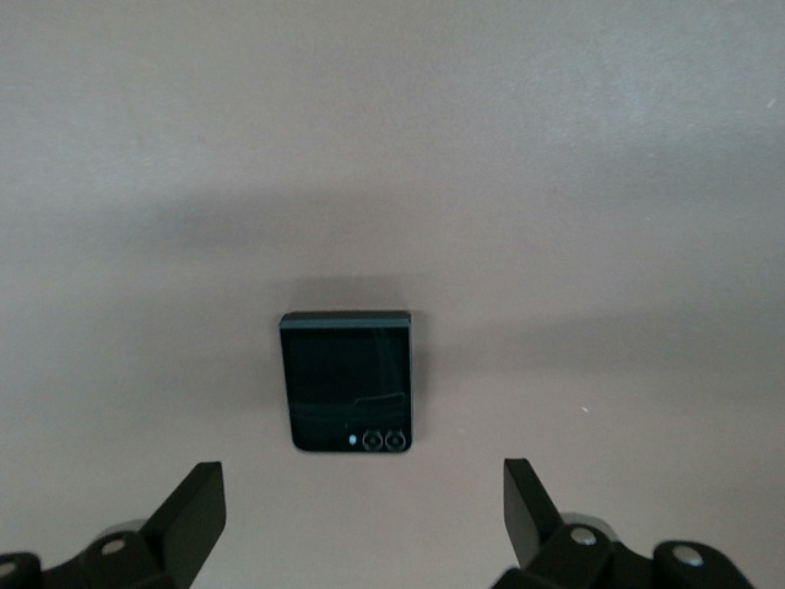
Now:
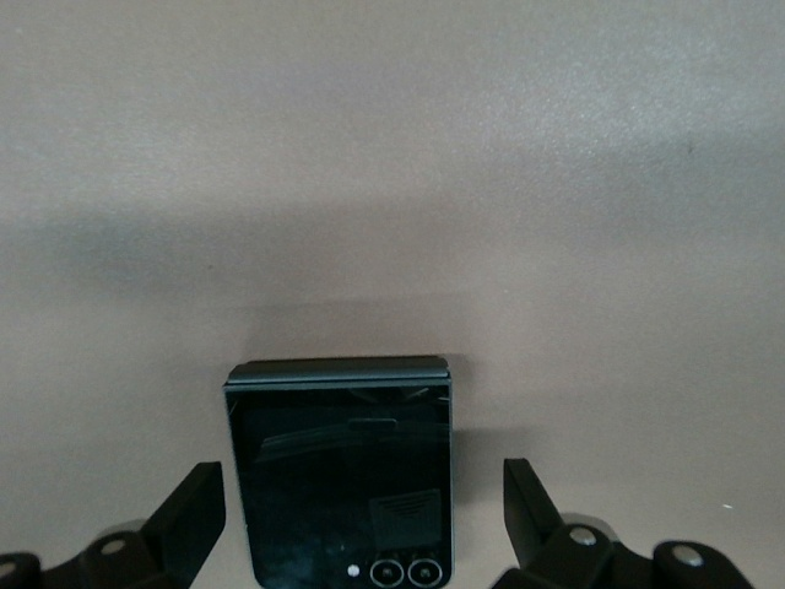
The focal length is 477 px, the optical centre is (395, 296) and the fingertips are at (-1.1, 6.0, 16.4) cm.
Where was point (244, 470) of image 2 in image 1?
[289, 376]
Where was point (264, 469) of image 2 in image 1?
[301, 374]
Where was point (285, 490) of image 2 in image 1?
[313, 388]
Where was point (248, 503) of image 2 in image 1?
[291, 396]
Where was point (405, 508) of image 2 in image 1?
[384, 402]
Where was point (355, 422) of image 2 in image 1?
[355, 348]
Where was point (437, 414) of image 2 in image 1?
[402, 344]
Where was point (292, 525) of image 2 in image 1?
[316, 410]
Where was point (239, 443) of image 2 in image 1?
[287, 359]
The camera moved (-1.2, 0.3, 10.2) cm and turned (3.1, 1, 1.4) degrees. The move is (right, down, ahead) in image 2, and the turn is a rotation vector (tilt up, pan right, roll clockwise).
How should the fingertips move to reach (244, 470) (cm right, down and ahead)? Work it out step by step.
In image 1: (289, 376)
Lens distortion: small
Without the rotation = (289, 376) rotated by (-3.1, -1, -1.4) degrees = (281, 406)
Disparity in y = 406 - 470 = -64 px
Pixels from centre = 406 - 296 = 110 px
Depth = (focal length * move down - pixels from centre * move ahead) / disparity = (477 * 0.3 - 110 * 10.2) / (-64) = (143.1 - 1122) / (-64) = -978.9 / (-64) = 15.3 cm
Right of the camera = (x - centre x) * depth / focal length = (244 - 395) * 15.3 / 477 = -4.8 cm
Down from the camera = (y - centre y) * depth / focal length = (470 - 296) * 15.3 / 477 = 5.6 cm
From the fingertips = (right, down, depth) - fingertips = (-4.8, 5.6, 15.3) - (-1.1, 6.0, 16.4) = (-3.7, -0.4, -1.1) cm
Would the fingertips close on that exact spot? maybe
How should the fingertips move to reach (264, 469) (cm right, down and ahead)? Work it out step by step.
In image 1: (301, 374)
Lens distortion: small
Without the rotation = (301, 374) rotated by (-3.1, -1, -1.4) degrees = (294, 404)
Disparity in y = 404 - 469 = -65 px
Pixels from centre = 404 - 296 = 108 px
Depth = (focal length * move down - pixels from centre * move ahead) / disparity = (477 * 0.3 - 108 * 10.2) / (-65) = (143.1 - 1101.6) / (-65) = -958.5 / (-65) = 14.7 cm
Right of the camera = (x - centre x) * depth / focal length = (264 - 395) * 14.7 / 477 = -4.0 cm
Down from the camera = (y - centre y) * depth / focal length = (469 - 296) * 14.7 / 477 = 5.3 cm
From the fingertips = (right, down, depth) - fingertips = (-4.0, 5.3, 14.7) - (-1.1, 6.0, 16.4) = (-2.9, -0.7, -1.7) cm
Would the fingertips close on that exact spot? maybe
